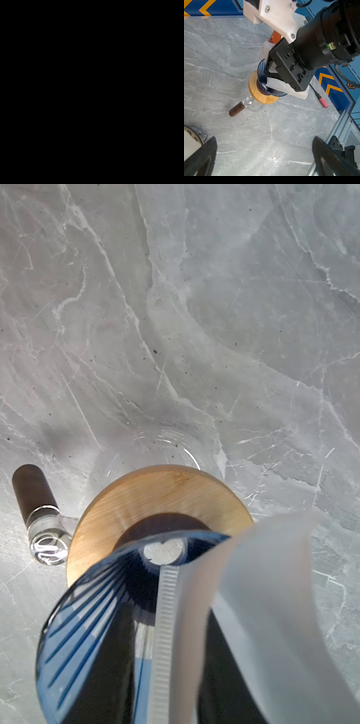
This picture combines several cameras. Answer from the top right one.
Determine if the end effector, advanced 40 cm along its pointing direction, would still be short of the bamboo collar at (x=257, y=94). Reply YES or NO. NO.
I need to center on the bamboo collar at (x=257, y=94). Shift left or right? Left.
